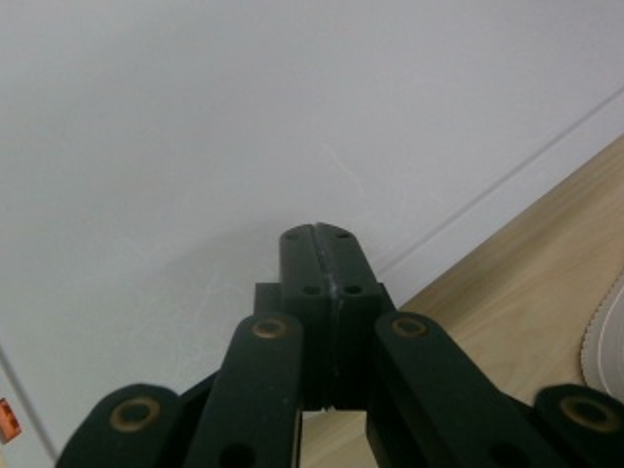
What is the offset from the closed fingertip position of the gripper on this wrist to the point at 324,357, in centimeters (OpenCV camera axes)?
(0.3, 1.5, -3.5)

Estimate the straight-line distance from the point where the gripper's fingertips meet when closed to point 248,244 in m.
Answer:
0.018

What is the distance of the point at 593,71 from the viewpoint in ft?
0.448

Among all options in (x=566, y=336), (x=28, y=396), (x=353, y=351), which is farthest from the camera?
(x=566, y=336)

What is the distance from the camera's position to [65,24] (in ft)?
0.426

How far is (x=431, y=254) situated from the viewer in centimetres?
11.7

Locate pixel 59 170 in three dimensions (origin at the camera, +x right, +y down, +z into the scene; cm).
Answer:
(-7.4, -1.9, 11.7)

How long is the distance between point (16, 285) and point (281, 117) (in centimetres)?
8.8

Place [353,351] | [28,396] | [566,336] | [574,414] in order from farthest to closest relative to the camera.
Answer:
[566,336], [28,396], [353,351], [574,414]

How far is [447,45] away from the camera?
137 mm

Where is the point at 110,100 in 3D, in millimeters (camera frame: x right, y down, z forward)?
(-62, -41, 124)

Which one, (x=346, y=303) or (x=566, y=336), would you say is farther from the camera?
(x=566, y=336)

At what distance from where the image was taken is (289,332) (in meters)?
0.070

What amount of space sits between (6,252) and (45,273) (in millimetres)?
13

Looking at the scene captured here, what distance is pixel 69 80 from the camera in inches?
4.92

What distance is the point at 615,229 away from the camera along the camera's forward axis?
12.05 inches

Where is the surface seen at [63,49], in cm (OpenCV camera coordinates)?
(-7.9, -5.9, 12.7)

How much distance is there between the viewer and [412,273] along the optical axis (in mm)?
116

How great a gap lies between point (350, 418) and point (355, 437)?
0.038ft

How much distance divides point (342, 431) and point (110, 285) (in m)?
0.197

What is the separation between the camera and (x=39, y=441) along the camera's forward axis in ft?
0.318

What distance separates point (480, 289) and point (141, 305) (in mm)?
238

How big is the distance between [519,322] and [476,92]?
0.657ft

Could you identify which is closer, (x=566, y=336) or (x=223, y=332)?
(x=223, y=332)

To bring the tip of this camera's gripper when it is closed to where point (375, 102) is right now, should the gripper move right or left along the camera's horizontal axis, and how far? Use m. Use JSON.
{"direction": "right", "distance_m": 0.019}

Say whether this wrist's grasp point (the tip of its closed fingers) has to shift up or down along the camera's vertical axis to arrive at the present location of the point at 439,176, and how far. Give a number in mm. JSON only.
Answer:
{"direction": "up", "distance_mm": 24}
